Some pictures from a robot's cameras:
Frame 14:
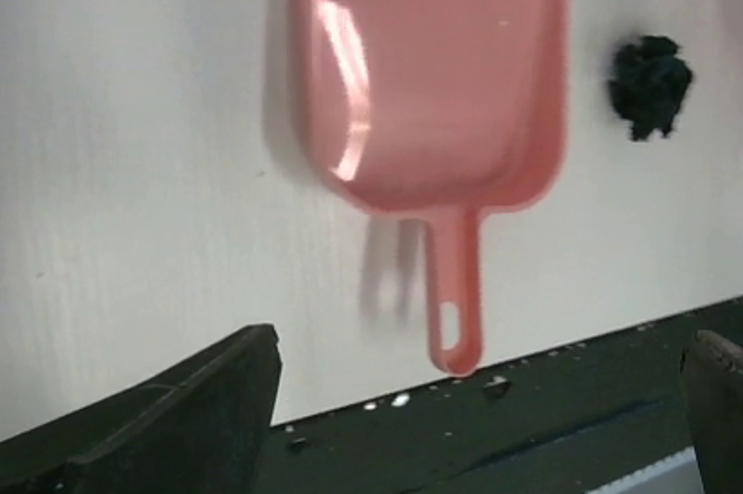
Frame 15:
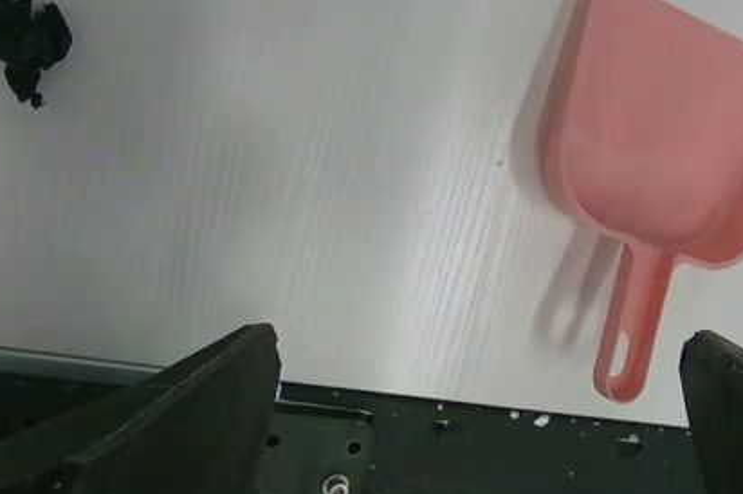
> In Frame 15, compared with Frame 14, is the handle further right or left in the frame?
right
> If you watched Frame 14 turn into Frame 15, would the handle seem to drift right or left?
right
